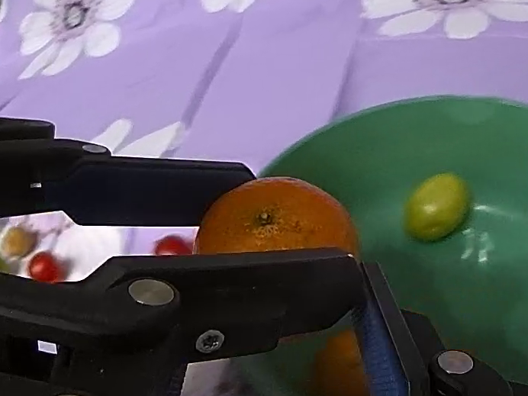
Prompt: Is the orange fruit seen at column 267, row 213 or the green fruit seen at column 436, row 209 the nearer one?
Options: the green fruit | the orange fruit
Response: the orange fruit

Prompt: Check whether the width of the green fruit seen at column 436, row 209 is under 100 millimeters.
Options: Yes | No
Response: Yes

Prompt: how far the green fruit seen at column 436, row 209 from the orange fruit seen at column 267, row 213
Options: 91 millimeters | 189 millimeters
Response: 189 millimeters

